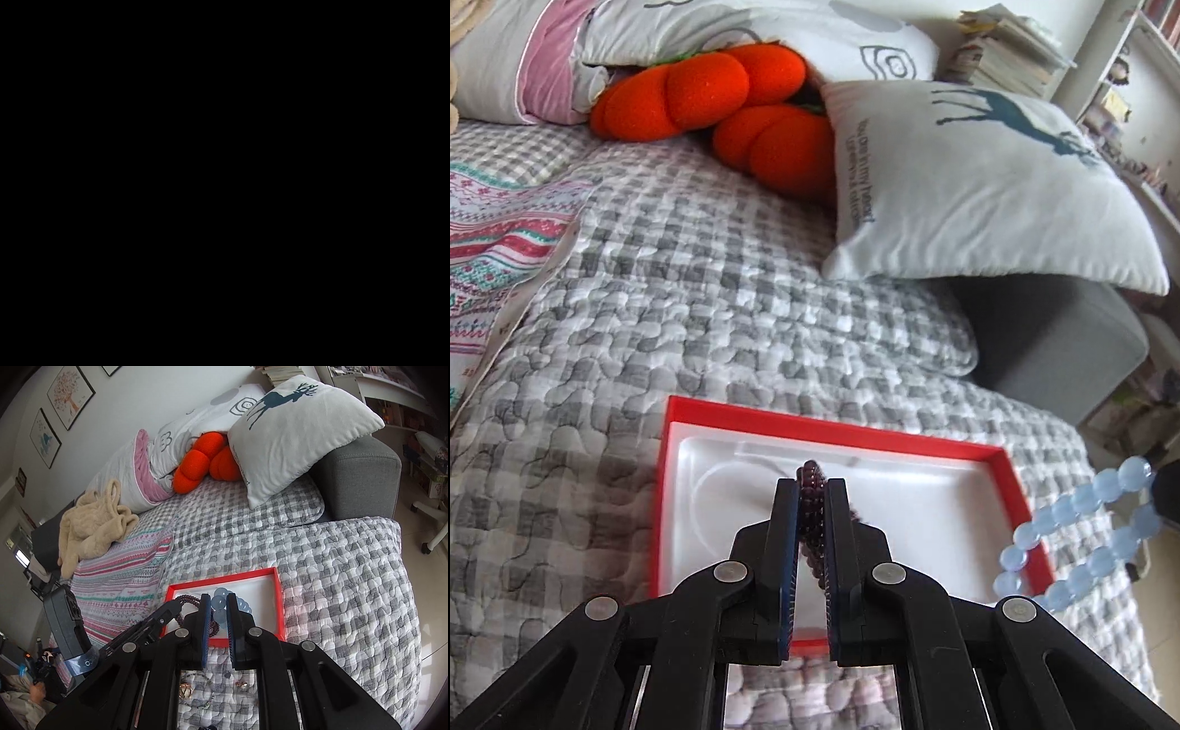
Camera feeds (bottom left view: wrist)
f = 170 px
* **the gray checked quilt @ (350, 567) observed depth (mm):** 221
* **the gray checked quilt @ (350, 567) to the spot at pixel (290, 504) straight line (mm):** 227
* **viewer distance to the spot at pixel (290, 504) (mm):** 397
